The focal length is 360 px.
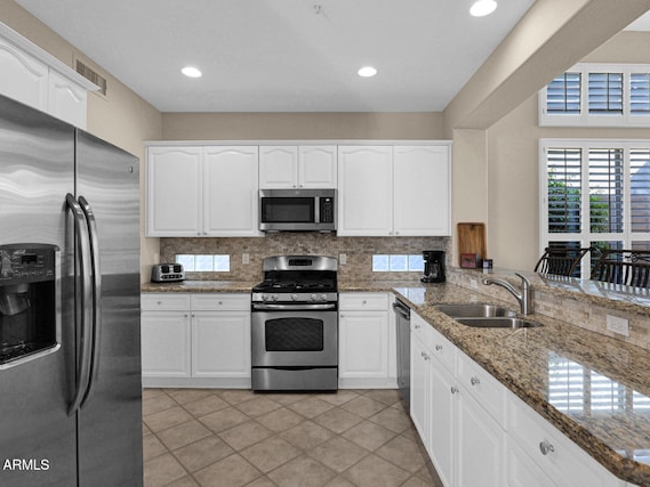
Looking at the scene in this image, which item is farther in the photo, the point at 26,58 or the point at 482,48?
the point at 482,48

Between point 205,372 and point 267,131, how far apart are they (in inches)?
97.4

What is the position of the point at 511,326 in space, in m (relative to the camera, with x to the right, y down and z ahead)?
(1.02, 0.46, 1.96)

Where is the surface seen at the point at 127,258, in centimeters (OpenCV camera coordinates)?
(-80, 6, 149)

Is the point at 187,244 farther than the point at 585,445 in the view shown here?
Yes

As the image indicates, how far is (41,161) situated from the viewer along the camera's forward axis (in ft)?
3.50

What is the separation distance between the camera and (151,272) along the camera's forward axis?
146 inches

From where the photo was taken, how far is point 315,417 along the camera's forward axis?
272 cm

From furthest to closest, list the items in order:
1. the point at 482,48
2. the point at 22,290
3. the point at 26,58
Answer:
the point at 482,48, the point at 26,58, the point at 22,290

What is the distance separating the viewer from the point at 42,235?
3.50ft

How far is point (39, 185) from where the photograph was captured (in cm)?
106

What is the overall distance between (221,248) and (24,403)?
294cm

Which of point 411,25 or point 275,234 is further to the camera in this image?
point 275,234

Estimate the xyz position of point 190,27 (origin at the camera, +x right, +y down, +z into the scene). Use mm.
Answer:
(-864, -1387, 2339)

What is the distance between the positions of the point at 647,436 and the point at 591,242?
158 inches

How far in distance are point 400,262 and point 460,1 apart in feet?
7.96

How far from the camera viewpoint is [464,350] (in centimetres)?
143

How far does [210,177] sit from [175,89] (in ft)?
2.71

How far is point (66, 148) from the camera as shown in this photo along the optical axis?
1.16 meters

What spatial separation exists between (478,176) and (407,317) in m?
1.72

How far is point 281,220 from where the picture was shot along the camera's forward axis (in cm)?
352

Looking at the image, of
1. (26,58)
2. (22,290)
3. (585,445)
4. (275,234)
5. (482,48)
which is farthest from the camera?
(275,234)

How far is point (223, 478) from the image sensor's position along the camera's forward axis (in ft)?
6.67
